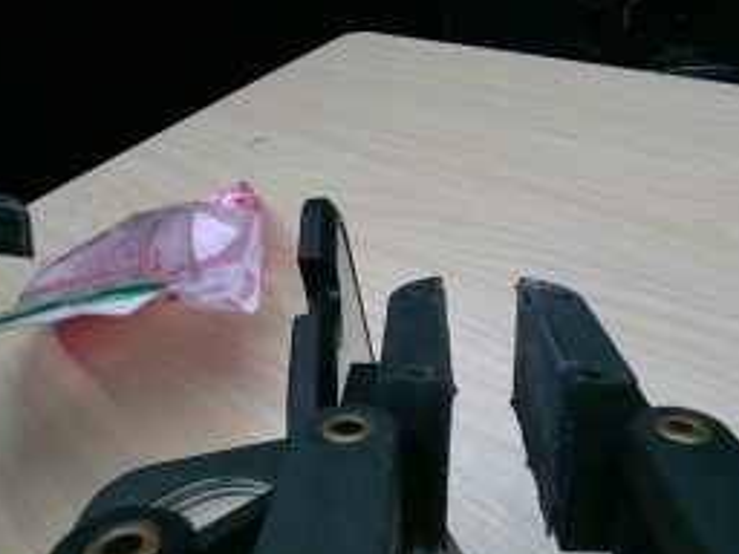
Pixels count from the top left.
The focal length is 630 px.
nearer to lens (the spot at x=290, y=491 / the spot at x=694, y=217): The spot at x=290, y=491.
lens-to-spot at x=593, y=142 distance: 418 mm.
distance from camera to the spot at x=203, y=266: 312 mm.
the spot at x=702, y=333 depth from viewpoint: 274 mm.
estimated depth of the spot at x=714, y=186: 353 mm.
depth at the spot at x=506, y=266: 340 mm.
